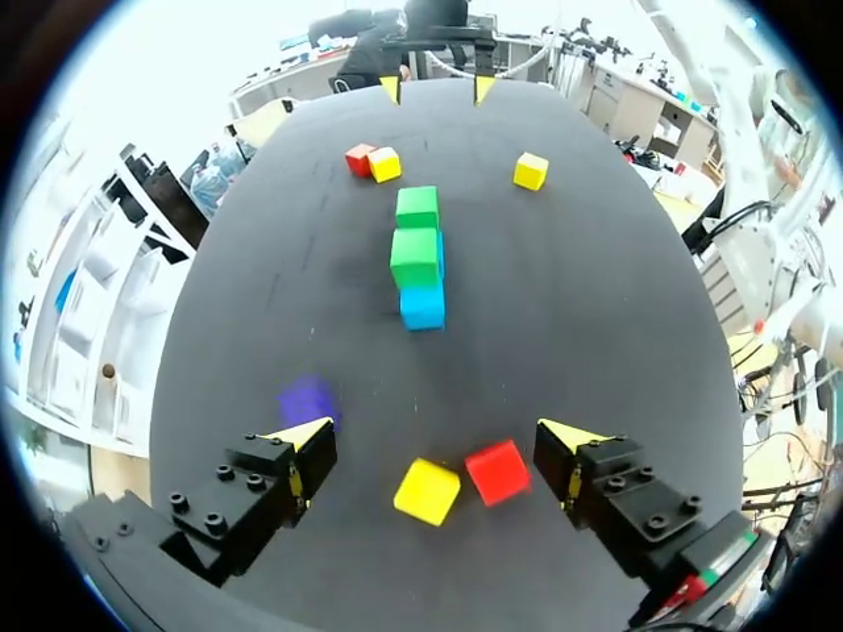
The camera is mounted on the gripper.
1. The end yellow cube @ column 385, row 161 remains still. In the picture, must the red cube @ column 498, row 473 travel down or up to get to it?
[A] up
[B] down
A
2. Is the green cube @ column 414, row 262 too wide for the robot's fingers, which open to 0.012 m?
[A] Yes
[B] No
A
3. in the picture, is the green cube @ column 414, row 262 down or up relative to the end yellow cube @ column 385, row 161?
[A] up
[B] down
B
4. Quick one: is the red cube @ column 498, row 473 farther from the lens than the end yellow cube @ column 385, row 161, or closer?
[A] closer
[B] farther
A
5. depth check: moving the green cube @ column 414, row 262 to the end yellow cube @ column 385, row 161, does it go closer to the camera or farther from it?
[A] farther
[B] closer
A
